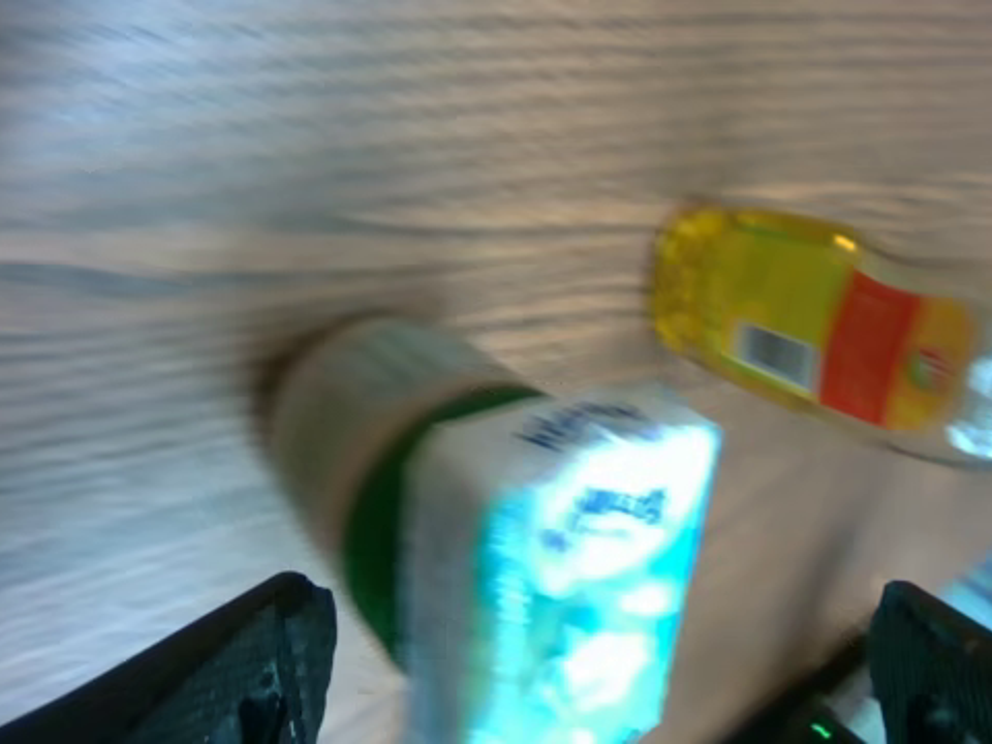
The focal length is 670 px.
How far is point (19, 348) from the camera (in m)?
0.142
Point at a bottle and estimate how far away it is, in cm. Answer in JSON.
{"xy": [935, 352], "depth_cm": 18.0}
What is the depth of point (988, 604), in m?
0.939
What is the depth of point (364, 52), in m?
0.165
